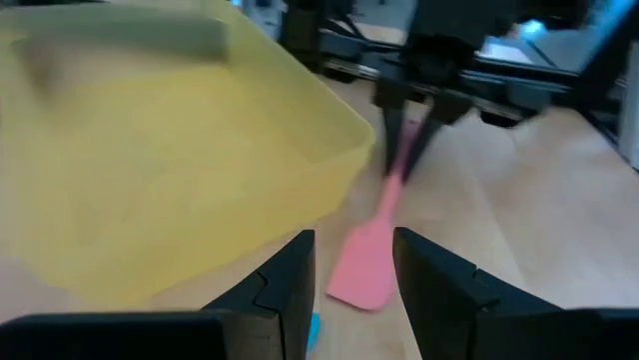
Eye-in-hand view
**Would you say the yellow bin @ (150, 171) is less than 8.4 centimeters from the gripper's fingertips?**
No

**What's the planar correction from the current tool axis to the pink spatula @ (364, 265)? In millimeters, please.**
Move 17 millimeters right and 67 millimeters down.

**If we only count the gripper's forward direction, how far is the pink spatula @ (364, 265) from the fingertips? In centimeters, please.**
8.3 centimeters.

